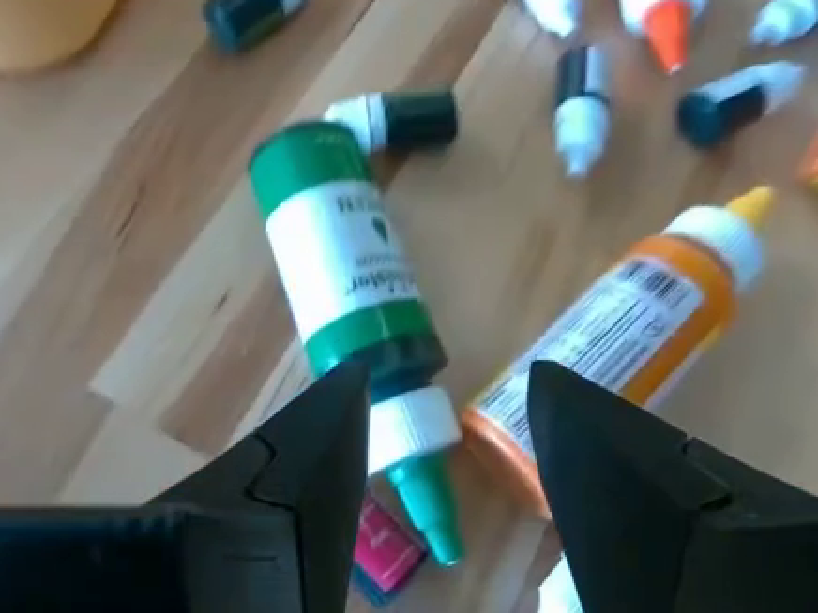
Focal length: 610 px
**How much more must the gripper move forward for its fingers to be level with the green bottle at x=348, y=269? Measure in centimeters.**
5.4 cm

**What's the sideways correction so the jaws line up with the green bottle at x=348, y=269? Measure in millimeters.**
left: 25 mm

